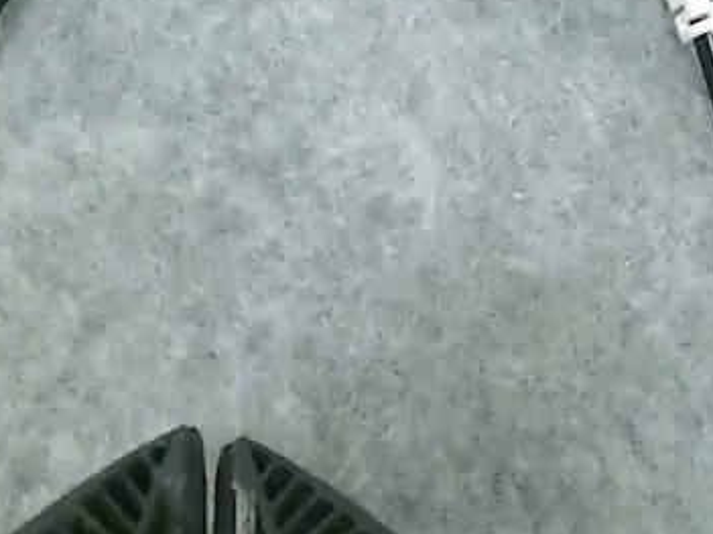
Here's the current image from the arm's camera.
[request] For this image, determine the depth of the surface at (588, 189). Roughly is fine. Reply in plain English.
[reply] Depth: 198 mm.
[request] Estimate the real-world distance between the surface at (151, 392) and the surface at (423, 222). Roughly is fine. Reply in plain English.
[reply] approx 63 mm
[request] How far into the scene is the surface at (151, 392), counting from the camera? Roughly is fine. Reply in plain English.
[reply] 152 mm from the camera.
[request] Going by depth from the camera, is the surface at (423, 222) the nearer one relative to the surface at (120, 281)?
[reply] no
[request] is the camera less than 370 mm away from the surface at (155, 384)
[reply] yes
